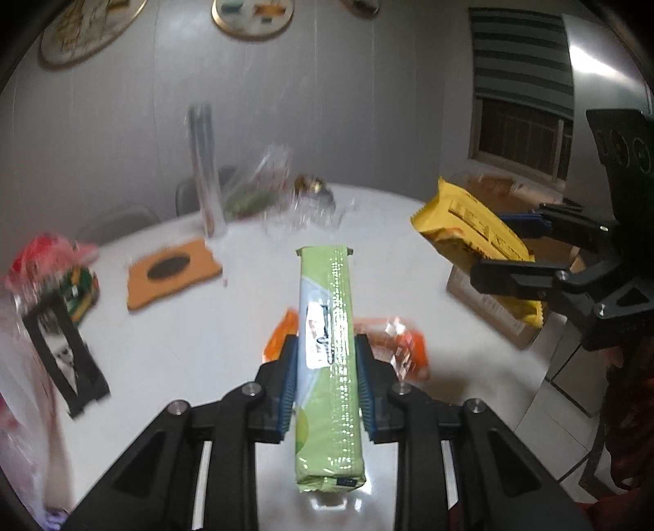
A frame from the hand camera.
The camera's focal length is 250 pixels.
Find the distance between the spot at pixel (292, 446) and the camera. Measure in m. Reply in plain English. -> Measured from the camera, the spot at pixel (292, 446) is 0.181m away.
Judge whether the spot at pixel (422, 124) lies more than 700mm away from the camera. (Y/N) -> Y
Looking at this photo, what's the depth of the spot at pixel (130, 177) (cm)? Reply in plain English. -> The z-distance from the camera to the spot at pixel (130, 177) is 76.3cm.
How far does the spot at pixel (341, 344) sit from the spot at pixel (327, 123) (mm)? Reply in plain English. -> distance from the spot at pixel (327, 123) to the spot at pixel (341, 344) is roughly 1361mm
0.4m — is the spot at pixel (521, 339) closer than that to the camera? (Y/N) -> Y
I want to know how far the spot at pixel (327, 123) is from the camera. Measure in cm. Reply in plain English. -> The distance between the lens and the spot at pixel (327, 123) is 117.3cm.
